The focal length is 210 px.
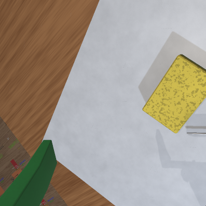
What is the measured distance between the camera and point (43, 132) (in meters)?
0.53

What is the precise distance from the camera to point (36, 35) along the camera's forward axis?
461 millimetres

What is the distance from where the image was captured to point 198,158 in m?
0.37

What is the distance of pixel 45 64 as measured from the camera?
0.47 metres

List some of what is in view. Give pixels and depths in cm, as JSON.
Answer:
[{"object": "sponge", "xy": [179, 93], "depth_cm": 32.6}]

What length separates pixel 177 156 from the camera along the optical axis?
387 millimetres

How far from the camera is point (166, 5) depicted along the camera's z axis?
1.083ft

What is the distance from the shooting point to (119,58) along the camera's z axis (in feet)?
1.28

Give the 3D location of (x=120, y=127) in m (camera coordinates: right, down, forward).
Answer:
(0.036, 0.049, 0.427)

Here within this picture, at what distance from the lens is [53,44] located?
17.66 inches
